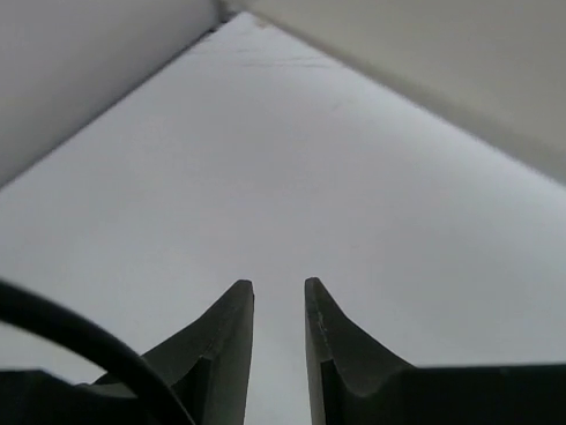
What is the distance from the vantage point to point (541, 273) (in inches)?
17.05

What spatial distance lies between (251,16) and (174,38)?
0.167 metres

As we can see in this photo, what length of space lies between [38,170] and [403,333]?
0.577m

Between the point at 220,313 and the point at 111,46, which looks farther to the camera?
the point at 111,46

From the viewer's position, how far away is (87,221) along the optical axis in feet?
2.010

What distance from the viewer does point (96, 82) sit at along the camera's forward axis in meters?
0.799

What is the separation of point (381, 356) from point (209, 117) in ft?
2.023

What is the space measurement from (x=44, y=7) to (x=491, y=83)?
62.9 centimetres

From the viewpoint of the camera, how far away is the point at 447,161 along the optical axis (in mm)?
530

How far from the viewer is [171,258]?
54.7cm

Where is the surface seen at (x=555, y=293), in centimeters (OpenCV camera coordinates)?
(25.7, 7.7, 41.9)

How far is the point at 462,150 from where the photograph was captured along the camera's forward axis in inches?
21.01

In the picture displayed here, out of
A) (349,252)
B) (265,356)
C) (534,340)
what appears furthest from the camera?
(349,252)

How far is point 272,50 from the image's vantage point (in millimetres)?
715

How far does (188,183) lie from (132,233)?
9.7cm

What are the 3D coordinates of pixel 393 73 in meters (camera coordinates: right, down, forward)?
(0.147, -0.184, 0.608)

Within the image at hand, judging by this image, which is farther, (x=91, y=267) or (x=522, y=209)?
(x=91, y=267)

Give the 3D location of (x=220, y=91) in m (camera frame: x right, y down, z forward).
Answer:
(-0.094, -0.180, 0.691)

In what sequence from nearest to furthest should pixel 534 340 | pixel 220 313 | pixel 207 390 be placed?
pixel 207 390, pixel 220 313, pixel 534 340

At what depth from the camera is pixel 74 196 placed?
2.109 ft

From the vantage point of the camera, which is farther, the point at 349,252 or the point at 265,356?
the point at 349,252

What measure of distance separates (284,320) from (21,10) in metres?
0.584

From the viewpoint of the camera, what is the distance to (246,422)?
423 millimetres
